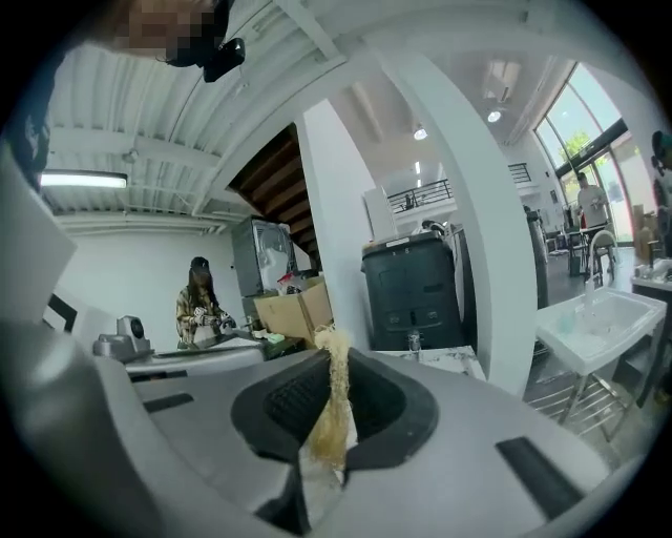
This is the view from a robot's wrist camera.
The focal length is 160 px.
The point at column 343, row 315 lies at roughly 1.024 meters from the camera.
The point at column 328, row 140 lies at roughly 1.424 meters from the camera.
The point at column 368, row 250 lies at roughly 0.940 meters from the camera.
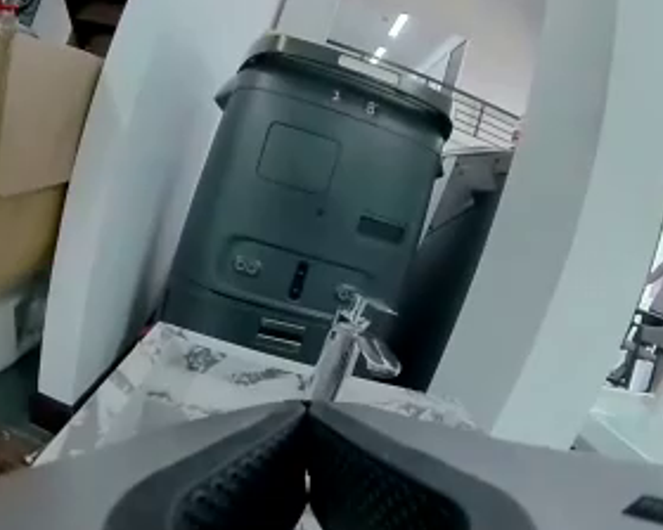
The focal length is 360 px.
The point at column 247, row 344 lies at roughly 0.773 meters from the camera.
The dark grey machine at column 316, row 211 lies at roughly 0.744 meters from the camera.
The point at column 278, row 341 lies at roughly 0.784 meters from the camera.
